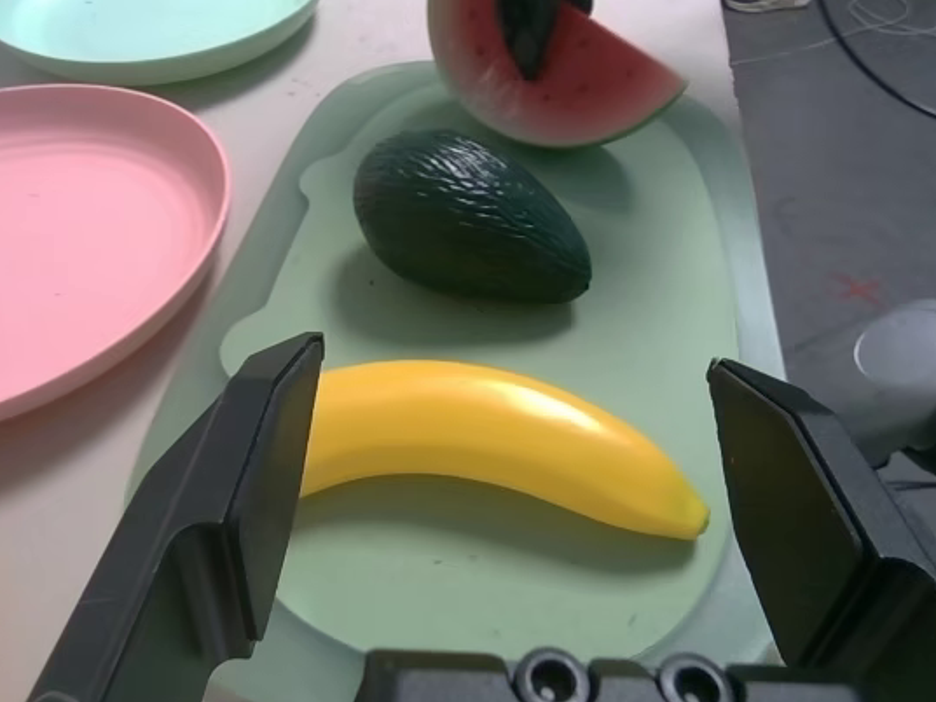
The avocado @ column 456, row 219 is the goal: which vertical direction on screen gets the watermelon @ column 601, row 88 there?
=> down
In the photo, does the avocado @ column 456, row 219 lie right or left of the watermelon @ column 601, row 88?
=> left
In this gripper camera view, is the avocado @ column 456, row 219 too wide to fit between fingers that open to 74 mm? (Y/N)
=> N
